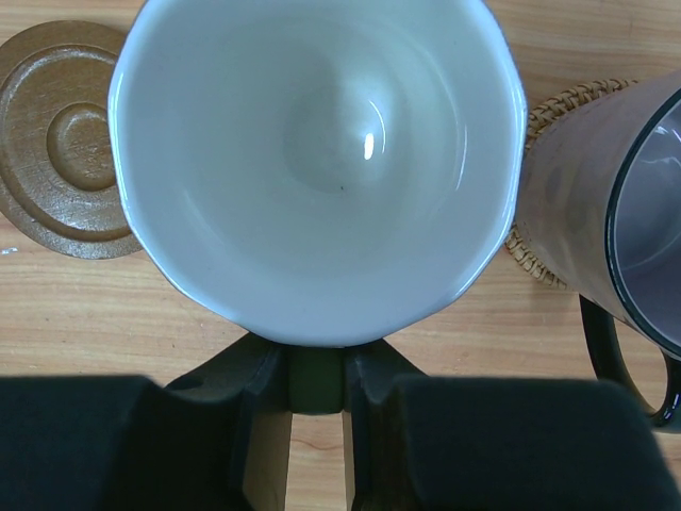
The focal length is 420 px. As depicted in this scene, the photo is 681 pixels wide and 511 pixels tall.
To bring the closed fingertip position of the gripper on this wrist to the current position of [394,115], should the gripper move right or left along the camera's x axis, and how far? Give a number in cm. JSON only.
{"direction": "right", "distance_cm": 2.0}

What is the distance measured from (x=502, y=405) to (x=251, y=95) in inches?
3.45

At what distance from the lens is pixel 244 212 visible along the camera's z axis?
3.85 inches

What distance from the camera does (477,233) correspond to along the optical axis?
0.295ft

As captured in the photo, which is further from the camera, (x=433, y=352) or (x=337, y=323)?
(x=433, y=352)

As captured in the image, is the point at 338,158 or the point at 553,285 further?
the point at 553,285

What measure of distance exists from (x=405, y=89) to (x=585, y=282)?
0.088m

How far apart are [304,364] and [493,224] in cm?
5.5

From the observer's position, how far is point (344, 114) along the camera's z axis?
0.346 ft

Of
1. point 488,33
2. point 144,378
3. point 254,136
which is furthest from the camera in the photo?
point 254,136

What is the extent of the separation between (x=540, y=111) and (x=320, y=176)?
13.7 centimetres

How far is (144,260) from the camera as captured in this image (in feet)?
0.704

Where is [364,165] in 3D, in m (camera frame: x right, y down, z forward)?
(0.007, -0.022, 0.107)

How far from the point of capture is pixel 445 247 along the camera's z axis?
9.2 cm

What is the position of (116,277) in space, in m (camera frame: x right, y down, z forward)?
(-0.117, 0.013, 0.217)

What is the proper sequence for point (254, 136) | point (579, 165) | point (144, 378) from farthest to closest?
point (579, 165) → point (254, 136) → point (144, 378)

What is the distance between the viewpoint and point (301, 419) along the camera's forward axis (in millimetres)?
230

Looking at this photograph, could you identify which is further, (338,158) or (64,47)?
(64,47)

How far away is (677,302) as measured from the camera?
0.150 meters

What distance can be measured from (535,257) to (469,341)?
5.4 cm

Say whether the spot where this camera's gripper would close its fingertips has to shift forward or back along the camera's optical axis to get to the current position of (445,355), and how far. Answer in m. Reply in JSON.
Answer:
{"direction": "forward", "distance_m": 0.070}

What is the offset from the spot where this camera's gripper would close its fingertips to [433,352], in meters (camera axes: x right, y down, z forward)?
(0.057, 0.033, 0.070)

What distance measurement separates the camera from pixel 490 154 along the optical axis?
0.089 m

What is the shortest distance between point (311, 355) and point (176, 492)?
0.200 feet

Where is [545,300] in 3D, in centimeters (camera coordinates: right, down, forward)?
(10.7, 2.5, 21.1)

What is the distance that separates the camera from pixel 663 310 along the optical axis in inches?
5.33

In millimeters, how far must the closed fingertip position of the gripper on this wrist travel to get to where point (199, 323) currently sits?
100
